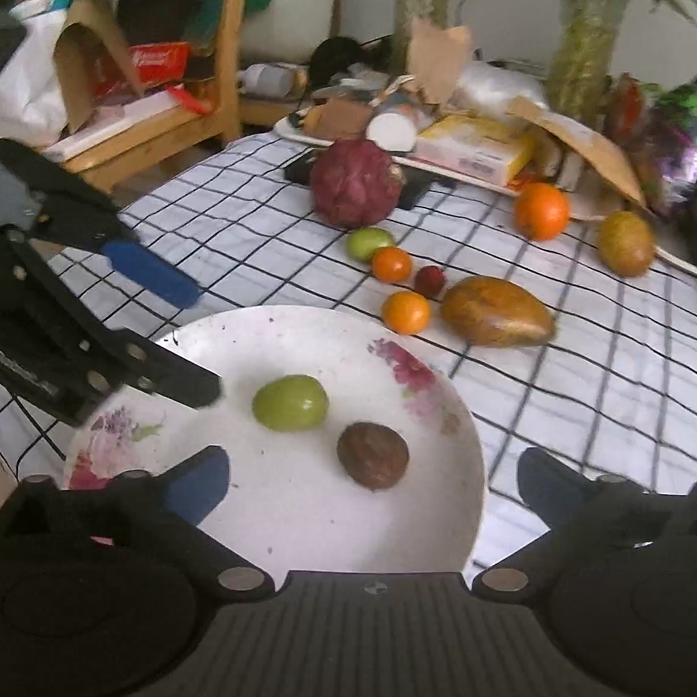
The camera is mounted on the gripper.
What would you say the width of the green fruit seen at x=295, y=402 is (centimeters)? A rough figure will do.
4 cm.
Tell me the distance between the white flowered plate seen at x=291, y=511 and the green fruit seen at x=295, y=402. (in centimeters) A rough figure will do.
5 cm.
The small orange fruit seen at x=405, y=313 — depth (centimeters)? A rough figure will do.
28 cm.
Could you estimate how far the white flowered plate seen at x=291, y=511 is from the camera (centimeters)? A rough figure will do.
20 cm.
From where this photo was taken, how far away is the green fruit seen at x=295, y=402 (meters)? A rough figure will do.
0.22 m.
